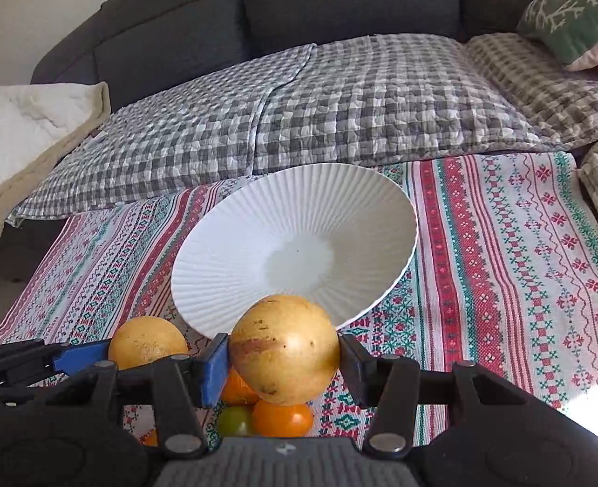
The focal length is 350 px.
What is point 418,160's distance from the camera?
14.10 inches

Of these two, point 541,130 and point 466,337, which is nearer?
point 466,337

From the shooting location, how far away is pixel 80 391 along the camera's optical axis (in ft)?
0.230

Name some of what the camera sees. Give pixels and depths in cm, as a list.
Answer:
- cream blanket (22, 132): 91.2 cm

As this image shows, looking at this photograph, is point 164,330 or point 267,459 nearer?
point 267,459

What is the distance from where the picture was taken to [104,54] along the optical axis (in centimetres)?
92.8

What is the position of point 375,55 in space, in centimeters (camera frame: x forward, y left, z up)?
(59.2, -15.1, 36.6)

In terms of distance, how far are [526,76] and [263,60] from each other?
593 millimetres

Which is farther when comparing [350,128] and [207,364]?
[350,128]

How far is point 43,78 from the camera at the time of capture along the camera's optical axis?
1062mm

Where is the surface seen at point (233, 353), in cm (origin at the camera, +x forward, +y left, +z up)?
(12.3, 2.4, -4.1)

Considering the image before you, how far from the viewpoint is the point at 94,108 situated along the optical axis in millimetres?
957

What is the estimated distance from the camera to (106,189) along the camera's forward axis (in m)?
0.529

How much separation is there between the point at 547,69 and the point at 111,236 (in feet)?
2.319

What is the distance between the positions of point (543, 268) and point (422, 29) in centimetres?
67.7

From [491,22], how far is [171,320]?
2.803 ft

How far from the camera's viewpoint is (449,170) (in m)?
0.314

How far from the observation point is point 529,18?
406mm
